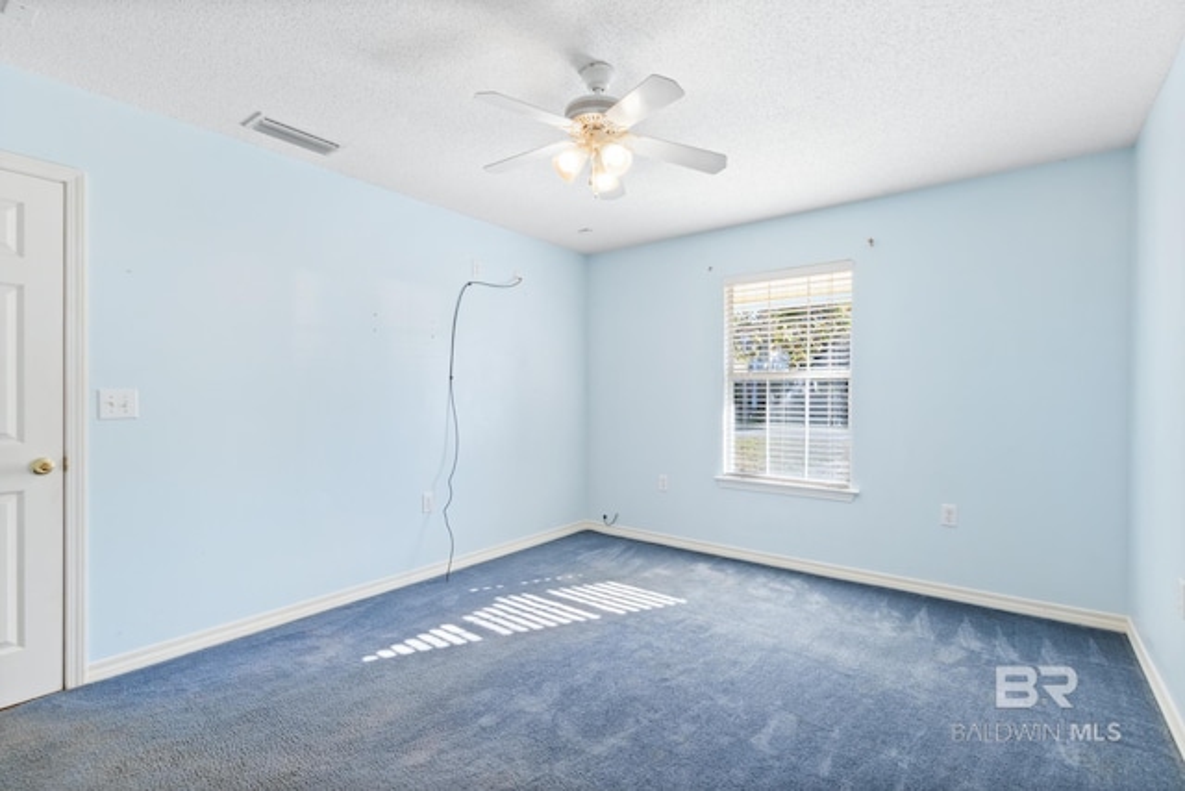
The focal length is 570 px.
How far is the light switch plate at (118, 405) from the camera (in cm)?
241.2
